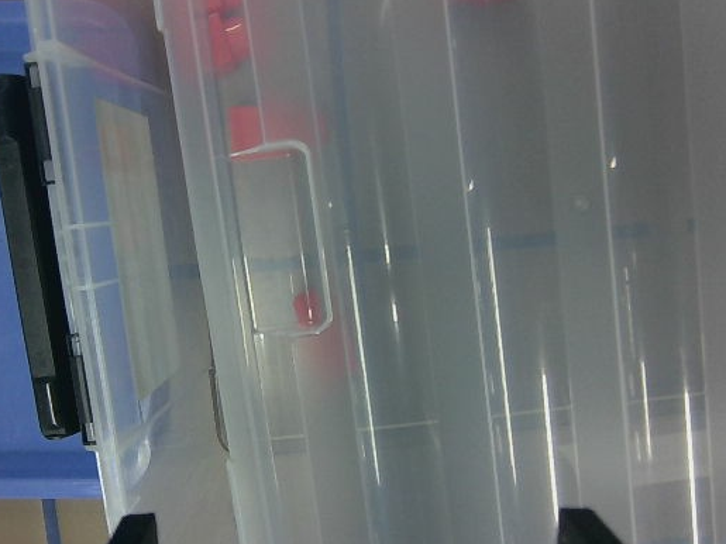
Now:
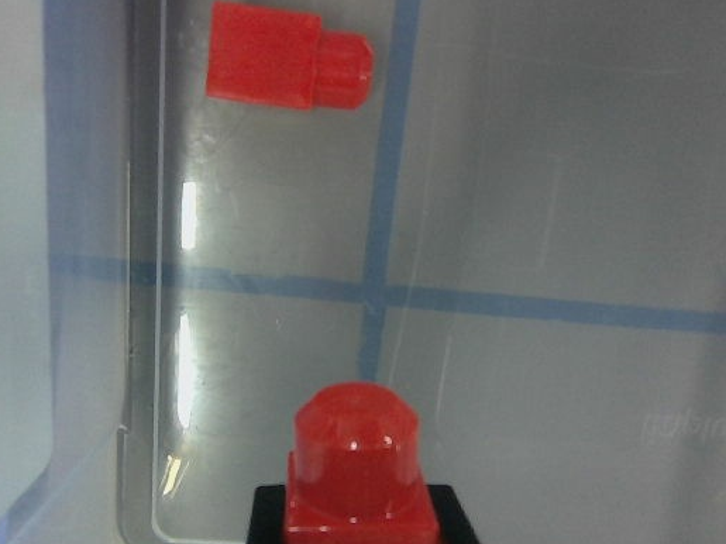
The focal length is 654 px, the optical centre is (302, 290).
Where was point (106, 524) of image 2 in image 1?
[211, 433]
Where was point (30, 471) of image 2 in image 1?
[171, 367]
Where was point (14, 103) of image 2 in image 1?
[145, 173]
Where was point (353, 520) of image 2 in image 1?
moved
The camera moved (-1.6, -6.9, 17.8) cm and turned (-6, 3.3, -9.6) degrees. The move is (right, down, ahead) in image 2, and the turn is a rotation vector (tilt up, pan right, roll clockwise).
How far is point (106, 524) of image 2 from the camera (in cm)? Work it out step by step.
In image 1: (211, 433)
Lens distortion: small
Corrected for the turn = (211, 433) rotated by (6, -3.3, 9.6) degrees = (157, 344)
Shift in y = 344 - 524 = -180 px
Pixels from centre = 344 - 290 = 54 px
Depth = (focal length × move down - pixels from centre × move ahead) / shift = (654 × (-6.9) - 54 × 17.8) / (-180) = (-4512.6 - 961.2) / (-180) = -5473.8 / (-180) = 30.4 cm
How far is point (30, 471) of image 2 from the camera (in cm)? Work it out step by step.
In image 1: (171, 367)
Lens distortion: small
Corrected for the turn = (171, 367) rotated by (6, -3.3, 9.6) degrees = (127, 273)
Shift in y = 273 - 471 = -198 px
Pixels from centre = 273 - 290 = -17 px
Depth = (focal length × move down - pixels from centre × move ahead) / shift = (654 × (-6.9) - (-17) × 17.8) / (-198) = (-4512.6 - (-302.6)) / (-198) = -4210 / (-198) = 21.3 cm
